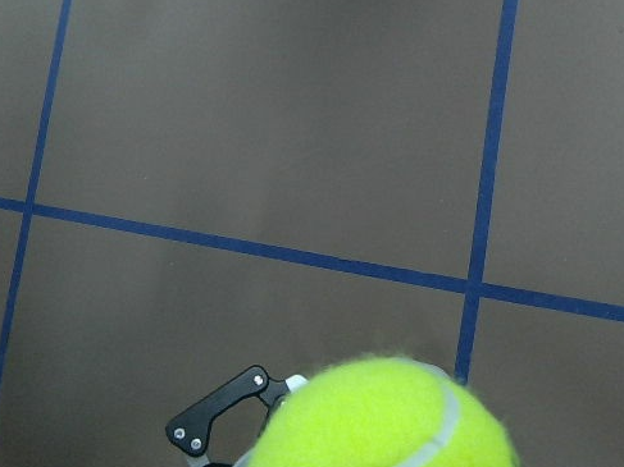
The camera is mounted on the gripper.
Relative to the camera, the spot at (60, 117) sits at a depth of 54.2 cm.
Seen from the camera, the spot at (333, 319) lies at a depth of 44.1 cm.
The distance between the lens and the spot at (351, 300) is 43.7 cm.
The spot at (546, 97) sits 39.6 cm from the camera.
The vector from the spot at (351, 300) to the spot at (122, 425) has a length of 22.5 cm.
Between the spot at (577, 202) and the spot at (122, 425), the more distant from the lens is the spot at (122, 425).
A straight line from the spot at (469, 187) to the spot at (577, 202) would be 7.1 cm long.
Along the camera's viewing axis, the spot at (469, 187) is 41.1 cm out.
